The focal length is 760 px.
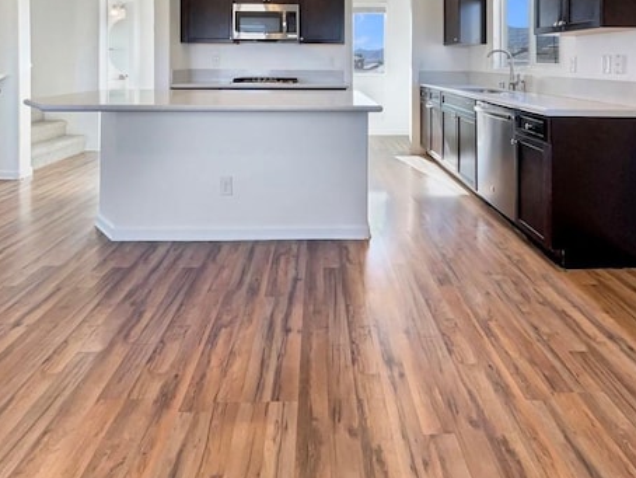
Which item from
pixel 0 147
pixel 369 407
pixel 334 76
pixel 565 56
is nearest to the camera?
pixel 369 407

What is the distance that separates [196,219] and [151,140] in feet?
1.86

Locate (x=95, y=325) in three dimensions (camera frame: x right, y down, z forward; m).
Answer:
(-0.93, 0.37, 3.22)

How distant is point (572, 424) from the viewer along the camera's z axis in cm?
227

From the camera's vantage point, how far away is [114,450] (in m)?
2.11

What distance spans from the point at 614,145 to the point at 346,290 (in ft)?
5.58

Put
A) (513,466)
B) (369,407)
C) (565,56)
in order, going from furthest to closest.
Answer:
(565,56) → (369,407) → (513,466)

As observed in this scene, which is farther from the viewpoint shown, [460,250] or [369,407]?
[460,250]

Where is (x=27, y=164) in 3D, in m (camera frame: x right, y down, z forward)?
(-2.80, -0.71, 7.43)

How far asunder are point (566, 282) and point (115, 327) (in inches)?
88.9

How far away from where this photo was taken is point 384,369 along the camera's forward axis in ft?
8.95

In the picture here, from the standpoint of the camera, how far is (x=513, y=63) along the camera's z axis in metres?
7.02

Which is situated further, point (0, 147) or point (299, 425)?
point (0, 147)

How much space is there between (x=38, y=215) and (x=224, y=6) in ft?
11.4

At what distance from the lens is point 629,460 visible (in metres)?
2.04

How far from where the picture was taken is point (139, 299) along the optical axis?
3.64 metres

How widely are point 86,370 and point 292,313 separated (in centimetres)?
101

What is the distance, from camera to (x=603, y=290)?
148 inches

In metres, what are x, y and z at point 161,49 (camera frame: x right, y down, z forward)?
(-1.58, -1.92, 7.84)

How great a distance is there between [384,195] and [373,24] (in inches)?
235

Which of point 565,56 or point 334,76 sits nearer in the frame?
point 565,56

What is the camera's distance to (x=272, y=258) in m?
4.46

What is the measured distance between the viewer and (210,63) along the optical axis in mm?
8426
